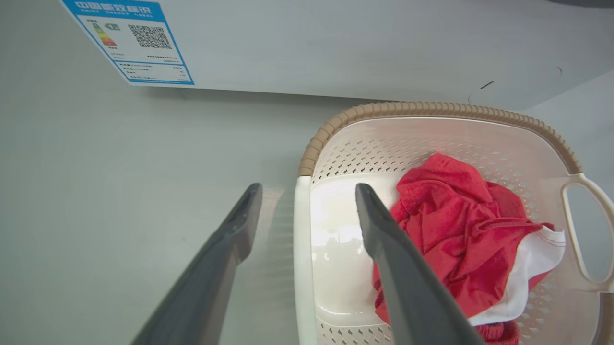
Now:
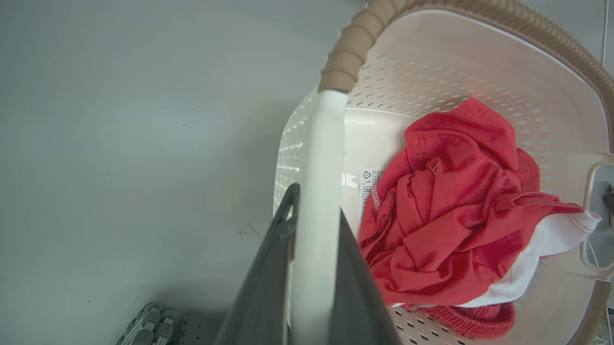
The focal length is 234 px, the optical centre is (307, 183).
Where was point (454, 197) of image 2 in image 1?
moved
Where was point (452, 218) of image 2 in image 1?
moved
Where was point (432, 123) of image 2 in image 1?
moved
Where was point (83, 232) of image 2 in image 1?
out of view
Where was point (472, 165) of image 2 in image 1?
moved
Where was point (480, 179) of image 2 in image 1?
moved
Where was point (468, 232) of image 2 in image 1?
moved
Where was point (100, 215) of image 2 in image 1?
out of view
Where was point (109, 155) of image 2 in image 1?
out of view
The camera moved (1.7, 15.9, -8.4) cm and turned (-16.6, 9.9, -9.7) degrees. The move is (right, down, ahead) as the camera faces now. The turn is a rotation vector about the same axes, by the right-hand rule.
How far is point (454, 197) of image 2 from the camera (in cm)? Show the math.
Same point in image 1: it moved, so can't triangulate
Depth by eye ~ 19.5 cm
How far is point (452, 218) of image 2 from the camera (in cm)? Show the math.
Same point in image 1: it moved, so can't triangulate
Depth by eye ~ 18.5 cm
